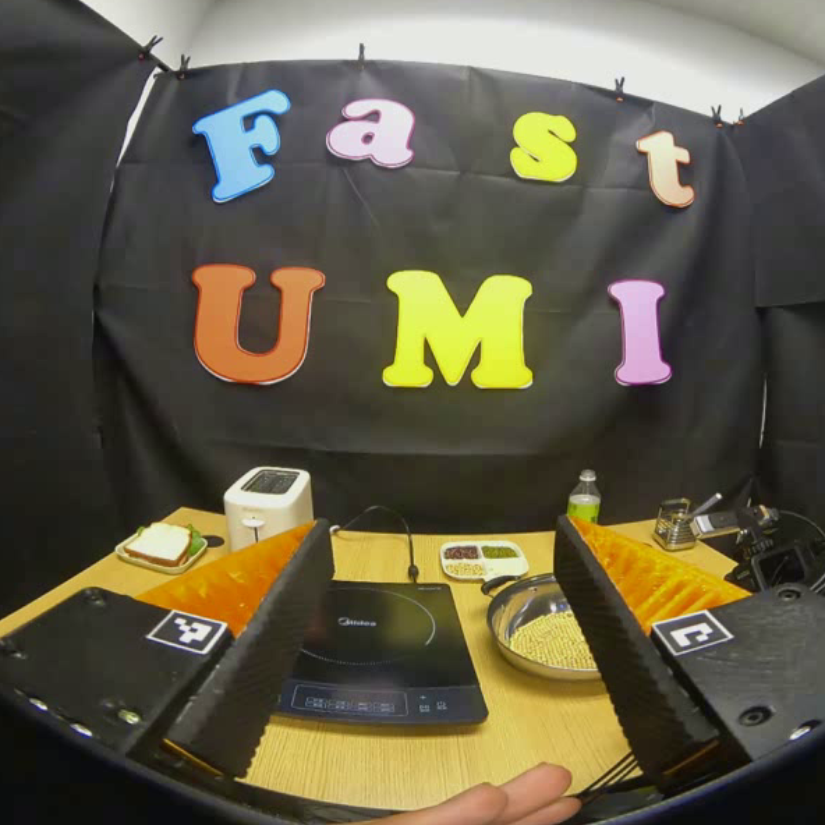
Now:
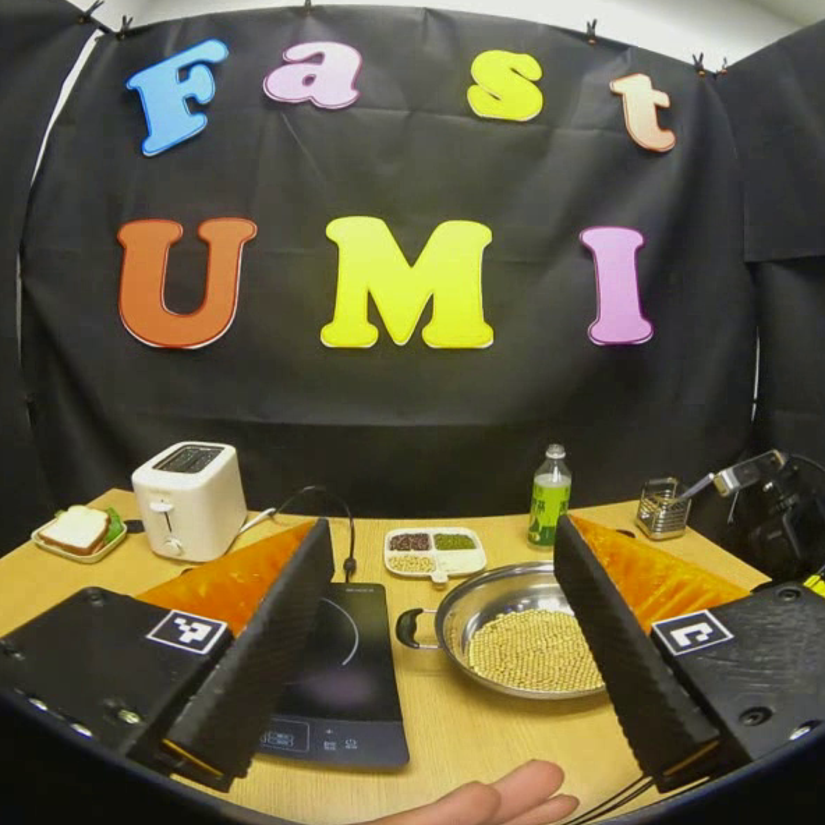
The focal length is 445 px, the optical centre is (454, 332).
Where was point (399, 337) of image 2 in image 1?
[451, 379]
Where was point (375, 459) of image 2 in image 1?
[428, 483]
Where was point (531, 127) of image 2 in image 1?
[566, 187]
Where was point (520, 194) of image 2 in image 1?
[557, 250]
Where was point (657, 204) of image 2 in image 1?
[677, 256]
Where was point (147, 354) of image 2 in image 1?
[221, 388]
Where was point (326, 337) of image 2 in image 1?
[387, 378]
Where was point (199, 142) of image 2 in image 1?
[267, 193]
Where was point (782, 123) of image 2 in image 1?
[791, 175]
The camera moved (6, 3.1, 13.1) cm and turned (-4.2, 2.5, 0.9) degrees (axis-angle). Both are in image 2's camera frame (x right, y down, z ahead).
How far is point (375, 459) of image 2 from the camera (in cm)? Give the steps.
In image 1: (428, 483)
Lens distortion: too large to triangulate
Depth by eye ≈ 83.8 cm
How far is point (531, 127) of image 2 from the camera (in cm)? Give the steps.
In image 1: (566, 187)
Lens distortion: too large to triangulate
Depth by eye ≈ 93.4 cm
